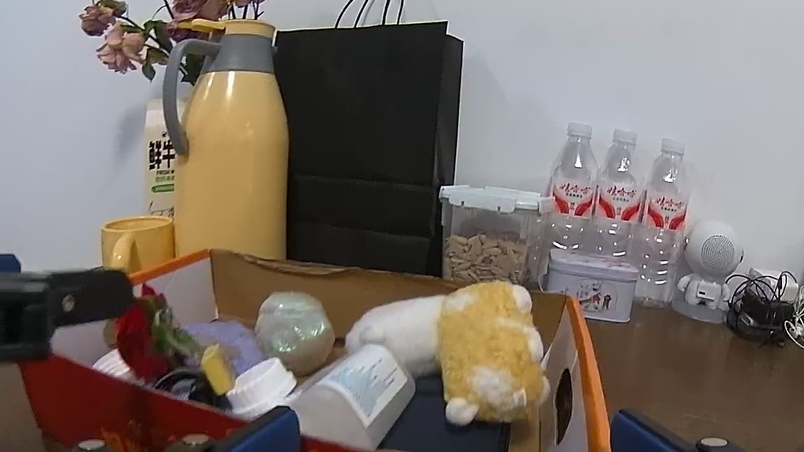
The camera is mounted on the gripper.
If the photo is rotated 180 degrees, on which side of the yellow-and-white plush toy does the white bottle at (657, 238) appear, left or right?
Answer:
left
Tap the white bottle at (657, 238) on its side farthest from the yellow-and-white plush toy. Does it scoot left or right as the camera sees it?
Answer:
left
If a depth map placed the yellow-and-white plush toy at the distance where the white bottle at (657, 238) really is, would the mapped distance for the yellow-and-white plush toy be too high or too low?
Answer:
too high
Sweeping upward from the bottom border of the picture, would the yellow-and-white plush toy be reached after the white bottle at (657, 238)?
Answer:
no
